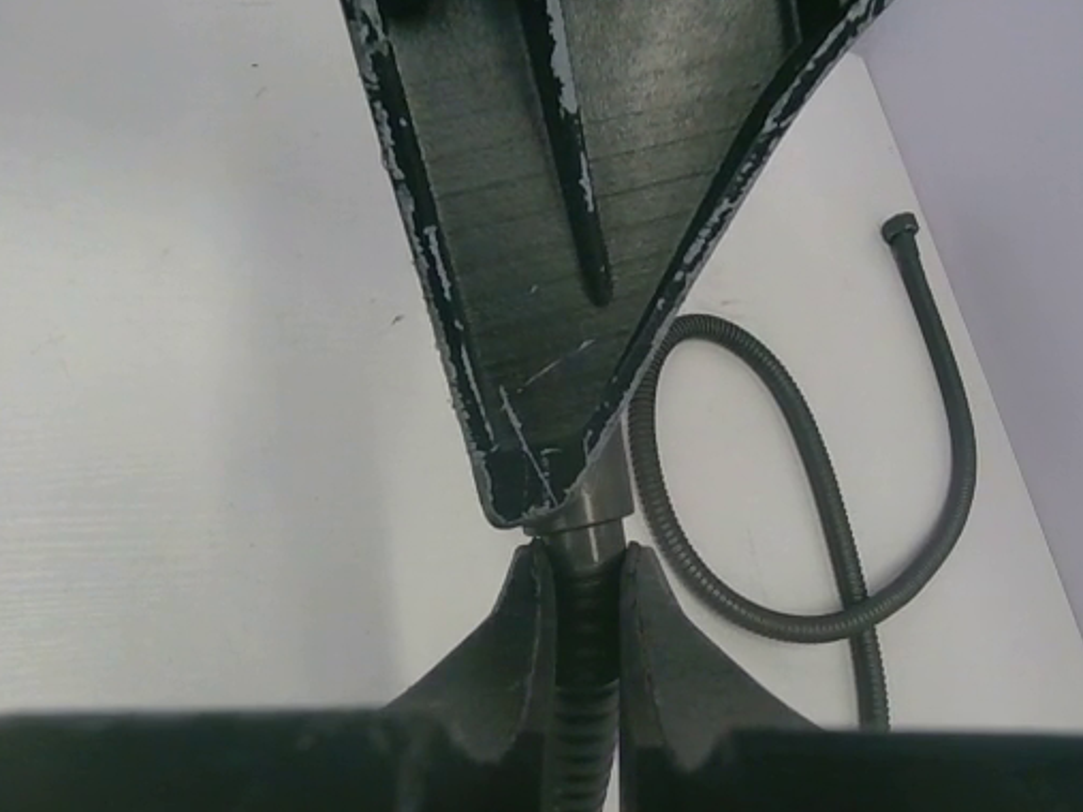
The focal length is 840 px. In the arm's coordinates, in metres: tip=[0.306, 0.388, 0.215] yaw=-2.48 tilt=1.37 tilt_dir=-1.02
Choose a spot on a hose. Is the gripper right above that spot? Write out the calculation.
Hose: pixel (868, 610)
Where the gripper would land: (344, 729)
Offset right in the image: about 0.252 m
Offset up in the image: about 0.075 m
Image right, in the arm's axes = (cos(yaw), sin(yaw)) = (cos(-2.48), sin(-2.48)) = (-0.789, -0.614)
Image up, in the arm's axes = (-sin(yaw), cos(yaw)) = (0.614, -0.789)
Move = offset right * image right + offset up * image up = 0.252 * (-0.789, -0.614) + 0.075 * (0.614, -0.789) = (-0.153, -0.214) m
Target = tip + move = (0.306, 0.388) + (-0.153, -0.214) = (0.153, 0.174) m
Distance to move = sqrt((-0.153)^2 + (-0.214)^2) = 0.263 m
Lined up (within 0.02 m)? 0.263 >= 0.02, so no
